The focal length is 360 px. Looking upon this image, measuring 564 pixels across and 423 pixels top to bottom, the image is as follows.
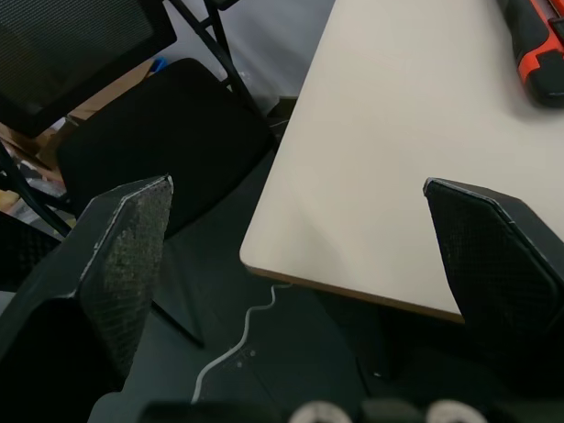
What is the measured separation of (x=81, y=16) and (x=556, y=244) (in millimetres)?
838

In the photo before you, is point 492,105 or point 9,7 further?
point 9,7

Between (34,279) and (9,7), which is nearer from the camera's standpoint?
(34,279)

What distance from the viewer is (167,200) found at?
9.9 cm

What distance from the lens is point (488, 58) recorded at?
0.226 meters

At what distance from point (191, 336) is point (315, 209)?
2.940ft

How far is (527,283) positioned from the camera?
61 millimetres

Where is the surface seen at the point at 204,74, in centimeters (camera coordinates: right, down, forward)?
(-18.2, -32.3, 84.6)

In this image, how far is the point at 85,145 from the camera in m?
0.847

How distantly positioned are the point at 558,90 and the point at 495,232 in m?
0.167

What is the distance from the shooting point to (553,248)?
0.201 feet

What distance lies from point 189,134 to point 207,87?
0.423 feet

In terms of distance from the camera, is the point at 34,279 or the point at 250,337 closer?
the point at 34,279

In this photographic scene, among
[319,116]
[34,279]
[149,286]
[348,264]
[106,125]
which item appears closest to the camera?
[34,279]

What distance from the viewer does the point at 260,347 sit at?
36.19 inches

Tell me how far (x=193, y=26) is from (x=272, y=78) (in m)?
0.326

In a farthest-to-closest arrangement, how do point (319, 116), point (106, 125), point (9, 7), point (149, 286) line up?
point (106, 125), point (9, 7), point (319, 116), point (149, 286)

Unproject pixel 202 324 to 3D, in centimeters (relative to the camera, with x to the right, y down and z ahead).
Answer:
(-22.2, 31.4, 100.2)

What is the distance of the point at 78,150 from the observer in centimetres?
84.6

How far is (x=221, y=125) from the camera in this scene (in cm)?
77.5

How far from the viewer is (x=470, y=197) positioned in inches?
3.10

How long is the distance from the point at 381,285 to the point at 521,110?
132 millimetres

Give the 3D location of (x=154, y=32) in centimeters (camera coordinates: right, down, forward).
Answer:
(-27.3, -38.3, 76.3)
